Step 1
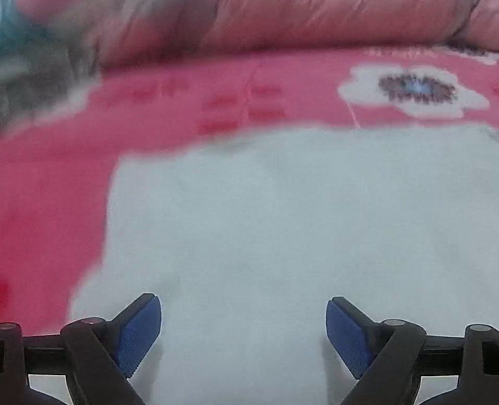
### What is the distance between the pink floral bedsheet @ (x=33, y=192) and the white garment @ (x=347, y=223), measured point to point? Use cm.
27 cm

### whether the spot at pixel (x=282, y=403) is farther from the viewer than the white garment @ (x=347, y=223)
no

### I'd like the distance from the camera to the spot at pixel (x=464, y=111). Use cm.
46 cm

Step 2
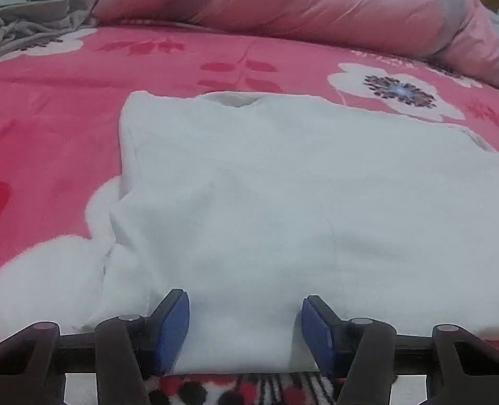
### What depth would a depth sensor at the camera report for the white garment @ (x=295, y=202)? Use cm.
20 cm

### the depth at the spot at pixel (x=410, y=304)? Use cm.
15 cm

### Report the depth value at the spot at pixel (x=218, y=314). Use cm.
14 cm

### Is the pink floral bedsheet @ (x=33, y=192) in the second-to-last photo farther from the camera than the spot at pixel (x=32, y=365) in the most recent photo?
yes

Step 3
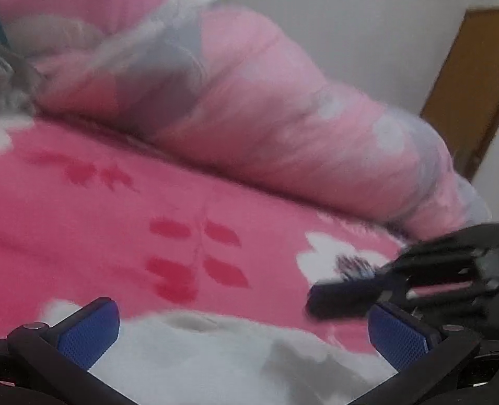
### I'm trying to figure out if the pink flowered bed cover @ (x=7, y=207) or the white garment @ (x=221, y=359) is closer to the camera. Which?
the white garment

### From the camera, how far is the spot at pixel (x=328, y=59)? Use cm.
248 cm

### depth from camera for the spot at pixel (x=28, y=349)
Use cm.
7 cm

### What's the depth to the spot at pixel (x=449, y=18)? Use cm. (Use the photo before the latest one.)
76 cm

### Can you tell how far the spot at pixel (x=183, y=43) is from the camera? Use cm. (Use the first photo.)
65 cm

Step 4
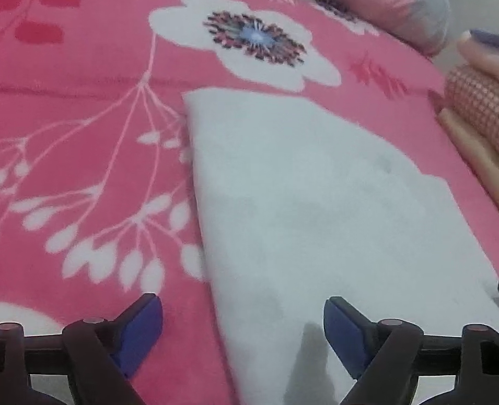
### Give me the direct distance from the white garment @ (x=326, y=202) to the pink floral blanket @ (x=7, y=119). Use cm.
20 cm

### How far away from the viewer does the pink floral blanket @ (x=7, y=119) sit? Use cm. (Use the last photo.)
20 cm

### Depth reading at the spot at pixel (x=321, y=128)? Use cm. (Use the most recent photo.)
28 cm

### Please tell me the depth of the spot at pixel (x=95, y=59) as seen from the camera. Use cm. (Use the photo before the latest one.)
49 cm

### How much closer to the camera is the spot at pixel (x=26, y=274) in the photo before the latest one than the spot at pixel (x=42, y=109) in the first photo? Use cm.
32 cm

